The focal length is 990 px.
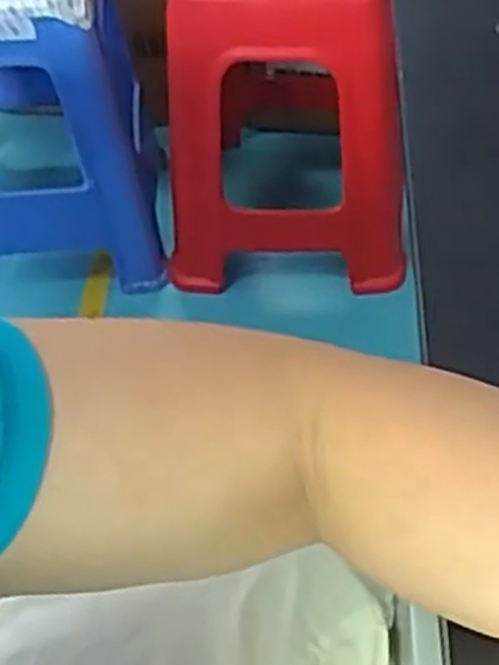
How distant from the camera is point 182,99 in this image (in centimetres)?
137.3

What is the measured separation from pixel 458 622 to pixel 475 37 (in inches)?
15.51

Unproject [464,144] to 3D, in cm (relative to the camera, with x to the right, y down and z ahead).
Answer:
(11.5, -10.1, 51.8)

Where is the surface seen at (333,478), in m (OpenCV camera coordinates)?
(0.029, 0.051, 0.341)

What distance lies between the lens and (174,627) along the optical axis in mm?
478

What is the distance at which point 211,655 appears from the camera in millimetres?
468

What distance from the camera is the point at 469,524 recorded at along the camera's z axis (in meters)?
0.32

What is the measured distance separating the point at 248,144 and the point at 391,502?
4.801 feet

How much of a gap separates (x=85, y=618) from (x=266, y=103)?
1.26m

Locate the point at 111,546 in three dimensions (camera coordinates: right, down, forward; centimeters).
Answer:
(-4.5, 7.1, 33.7)

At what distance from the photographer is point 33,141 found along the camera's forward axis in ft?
5.70

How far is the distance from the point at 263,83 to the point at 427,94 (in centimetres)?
108.9

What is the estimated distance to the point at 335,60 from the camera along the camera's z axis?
1.22 meters

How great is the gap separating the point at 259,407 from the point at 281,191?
4.627 feet

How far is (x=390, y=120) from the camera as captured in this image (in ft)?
4.01

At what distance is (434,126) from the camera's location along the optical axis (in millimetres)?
540

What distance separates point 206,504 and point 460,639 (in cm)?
10.2

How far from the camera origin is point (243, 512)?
1.113 feet
